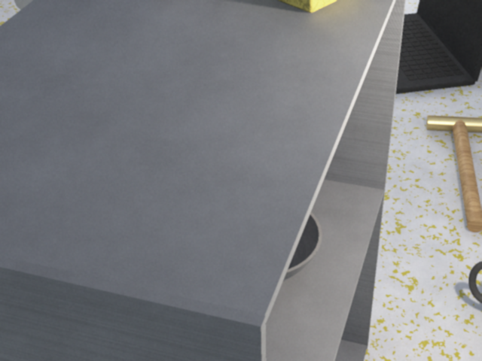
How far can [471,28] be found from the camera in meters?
1.49

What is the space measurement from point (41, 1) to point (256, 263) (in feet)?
1.18

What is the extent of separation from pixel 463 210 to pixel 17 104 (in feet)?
2.81

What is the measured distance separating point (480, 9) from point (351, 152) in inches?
30.79

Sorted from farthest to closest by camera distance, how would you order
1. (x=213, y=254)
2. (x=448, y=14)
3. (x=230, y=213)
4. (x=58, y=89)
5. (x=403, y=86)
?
(x=448, y=14) > (x=403, y=86) > (x=58, y=89) > (x=230, y=213) > (x=213, y=254)

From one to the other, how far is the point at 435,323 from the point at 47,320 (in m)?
0.72

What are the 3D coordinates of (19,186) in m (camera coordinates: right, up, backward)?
(-0.123, -0.003, -0.428)

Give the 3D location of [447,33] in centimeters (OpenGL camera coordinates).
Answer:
(42.8, 30.5, -158.7)

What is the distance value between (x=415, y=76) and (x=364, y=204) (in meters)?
0.77

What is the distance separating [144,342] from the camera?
374mm

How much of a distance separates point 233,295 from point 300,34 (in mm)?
270

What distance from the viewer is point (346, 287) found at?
70.7 cm

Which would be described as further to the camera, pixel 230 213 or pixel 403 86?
pixel 403 86

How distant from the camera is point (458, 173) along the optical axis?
1.27m

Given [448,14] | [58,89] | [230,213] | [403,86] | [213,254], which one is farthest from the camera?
[448,14]

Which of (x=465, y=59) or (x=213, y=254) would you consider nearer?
(x=213, y=254)

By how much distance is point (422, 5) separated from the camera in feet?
5.59

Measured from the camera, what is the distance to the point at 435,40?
1620mm

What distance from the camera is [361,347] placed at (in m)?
0.97

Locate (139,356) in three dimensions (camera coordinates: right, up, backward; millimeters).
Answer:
(-50, -88, -382)

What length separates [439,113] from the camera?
1.42 metres

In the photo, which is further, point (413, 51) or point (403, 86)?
point (413, 51)

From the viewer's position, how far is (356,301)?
36.76 inches
